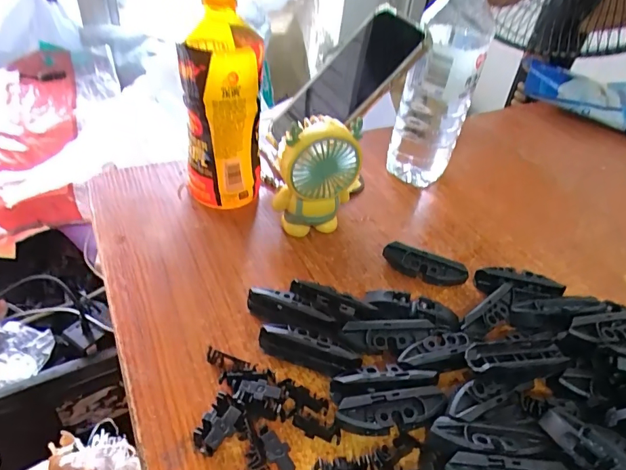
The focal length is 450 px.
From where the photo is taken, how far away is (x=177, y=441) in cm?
26.8

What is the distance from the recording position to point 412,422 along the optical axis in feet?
0.900

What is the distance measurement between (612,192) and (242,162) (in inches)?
17.05

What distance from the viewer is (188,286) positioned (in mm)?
357

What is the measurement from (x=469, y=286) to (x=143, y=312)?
267mm

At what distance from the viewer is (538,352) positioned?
11.98 inches

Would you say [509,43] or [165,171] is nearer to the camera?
[165,171]

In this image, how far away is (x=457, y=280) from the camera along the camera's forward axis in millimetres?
379

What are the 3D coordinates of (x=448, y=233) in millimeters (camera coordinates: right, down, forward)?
(135, -1, 445)

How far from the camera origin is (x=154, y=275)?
364 mm

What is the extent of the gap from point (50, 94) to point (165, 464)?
0.880 m

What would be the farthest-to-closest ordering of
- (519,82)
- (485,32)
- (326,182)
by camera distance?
(519,82) → (485,32) → (326,182)

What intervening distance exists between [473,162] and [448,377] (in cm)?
29.7

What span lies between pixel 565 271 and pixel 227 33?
1.260ft

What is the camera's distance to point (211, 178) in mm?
410

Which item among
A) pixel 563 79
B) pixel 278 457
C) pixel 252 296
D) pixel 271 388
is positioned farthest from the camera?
pixel 563 79

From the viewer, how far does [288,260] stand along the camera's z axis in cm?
39.4

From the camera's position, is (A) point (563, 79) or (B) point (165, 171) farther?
(A) point (563, 79)

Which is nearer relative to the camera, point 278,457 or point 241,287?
point 278,457

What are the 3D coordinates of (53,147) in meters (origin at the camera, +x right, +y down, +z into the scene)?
(-0.453, -0.153, 0.777)

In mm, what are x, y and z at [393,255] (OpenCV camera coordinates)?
(70, 18, 386)

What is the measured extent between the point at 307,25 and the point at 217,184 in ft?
5.667

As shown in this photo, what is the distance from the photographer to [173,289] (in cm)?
35.3
